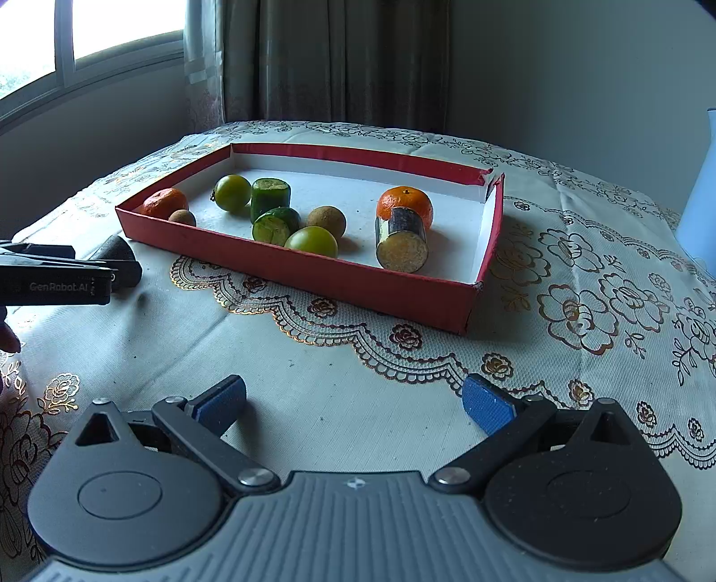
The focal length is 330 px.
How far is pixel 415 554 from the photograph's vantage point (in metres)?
0.04

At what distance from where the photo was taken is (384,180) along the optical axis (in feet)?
1.09

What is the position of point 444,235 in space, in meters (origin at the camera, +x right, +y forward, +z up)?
(0.071, 0.259, 0.051)

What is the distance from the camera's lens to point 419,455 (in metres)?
0.13

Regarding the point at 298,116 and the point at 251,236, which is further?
the point at 298,116

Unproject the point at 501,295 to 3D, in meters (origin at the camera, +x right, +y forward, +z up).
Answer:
(0.096, 0.207, 0.002)

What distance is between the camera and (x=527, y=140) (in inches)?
37.11

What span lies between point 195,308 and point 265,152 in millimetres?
247

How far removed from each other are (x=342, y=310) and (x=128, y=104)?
3.029 feet

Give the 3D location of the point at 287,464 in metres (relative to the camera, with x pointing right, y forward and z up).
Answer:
(-0.029, 0.126, -0.069)

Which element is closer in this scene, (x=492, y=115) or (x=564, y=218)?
(x=564, y=218)

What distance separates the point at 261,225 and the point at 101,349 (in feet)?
0.45

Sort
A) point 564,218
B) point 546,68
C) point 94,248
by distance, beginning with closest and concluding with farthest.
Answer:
point 94,248 < point 564,218 < point 546,68

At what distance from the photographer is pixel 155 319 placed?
18.8 centimetres

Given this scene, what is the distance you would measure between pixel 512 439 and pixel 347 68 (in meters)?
1.01

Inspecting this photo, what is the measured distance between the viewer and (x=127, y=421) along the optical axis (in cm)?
7.3

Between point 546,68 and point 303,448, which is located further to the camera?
point 546,68

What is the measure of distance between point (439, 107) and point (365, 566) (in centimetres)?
137.0

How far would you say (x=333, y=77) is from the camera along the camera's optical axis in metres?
0.79

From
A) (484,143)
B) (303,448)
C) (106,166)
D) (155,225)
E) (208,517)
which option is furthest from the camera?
(106,166)

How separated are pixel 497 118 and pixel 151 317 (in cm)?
121.1

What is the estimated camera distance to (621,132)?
2.217ft

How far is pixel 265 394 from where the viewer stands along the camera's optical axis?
0.15 m
